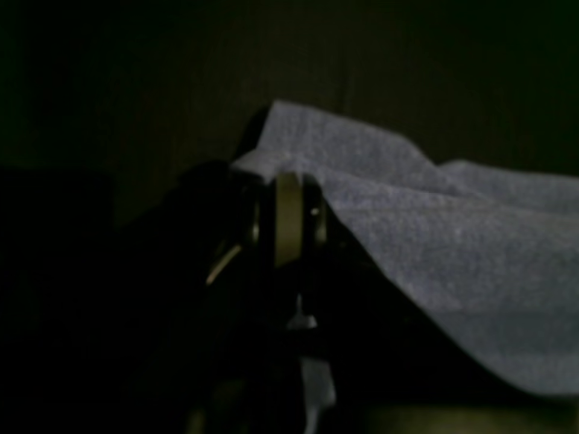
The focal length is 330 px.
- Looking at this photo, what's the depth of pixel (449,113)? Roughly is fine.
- 0.22 metres
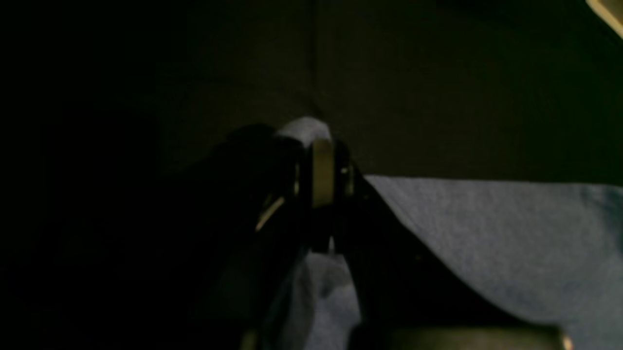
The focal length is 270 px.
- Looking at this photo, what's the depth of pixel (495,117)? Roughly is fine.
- 0.26 metres
